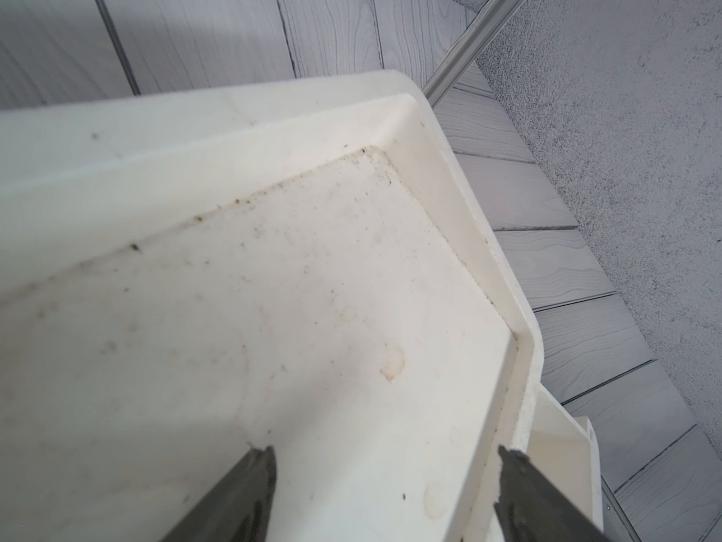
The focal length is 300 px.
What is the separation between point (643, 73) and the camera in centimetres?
41.3

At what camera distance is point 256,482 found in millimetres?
83

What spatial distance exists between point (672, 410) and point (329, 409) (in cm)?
70.7

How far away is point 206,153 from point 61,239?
0.041m

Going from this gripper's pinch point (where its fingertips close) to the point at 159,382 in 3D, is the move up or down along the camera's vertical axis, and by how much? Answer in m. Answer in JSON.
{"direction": "up", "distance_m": 0.024}

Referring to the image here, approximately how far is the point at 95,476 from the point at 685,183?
64.2cm

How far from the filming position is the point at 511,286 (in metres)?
0.186

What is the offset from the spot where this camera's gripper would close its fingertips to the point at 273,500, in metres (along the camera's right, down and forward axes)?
(-0.031, 0.014, 0.000)

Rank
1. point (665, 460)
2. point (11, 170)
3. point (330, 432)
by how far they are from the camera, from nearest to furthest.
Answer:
point (11, 170) → point (330, 432) → point (665, 460)

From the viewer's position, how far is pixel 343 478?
0.110 m

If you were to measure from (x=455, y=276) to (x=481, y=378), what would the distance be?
56mm

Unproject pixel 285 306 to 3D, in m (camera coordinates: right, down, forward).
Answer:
(-0.029, 0.013, 0.117)

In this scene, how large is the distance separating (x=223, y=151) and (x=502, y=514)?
5.33 inches

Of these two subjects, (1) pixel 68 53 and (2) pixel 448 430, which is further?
(1) pixel 68 53

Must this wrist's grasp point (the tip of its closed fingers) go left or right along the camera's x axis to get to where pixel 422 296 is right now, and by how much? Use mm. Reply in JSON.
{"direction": "right", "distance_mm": 30}

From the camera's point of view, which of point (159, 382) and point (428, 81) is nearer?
point (159, 382)

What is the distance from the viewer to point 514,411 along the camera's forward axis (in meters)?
0.165

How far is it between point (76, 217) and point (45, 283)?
0.022 metres

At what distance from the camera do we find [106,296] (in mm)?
89

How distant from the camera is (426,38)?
0.462 m

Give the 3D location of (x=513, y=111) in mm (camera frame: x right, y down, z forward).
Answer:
(266, -257, 526)

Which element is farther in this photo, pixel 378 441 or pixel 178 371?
pixel 378 441

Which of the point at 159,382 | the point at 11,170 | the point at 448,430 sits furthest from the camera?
the point at 448,430

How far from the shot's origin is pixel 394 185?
0.562ft

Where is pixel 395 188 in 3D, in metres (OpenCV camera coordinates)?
(0.020, -0.043, 0.171)

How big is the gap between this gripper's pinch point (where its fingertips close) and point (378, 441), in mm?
30

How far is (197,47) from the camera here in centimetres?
28.5
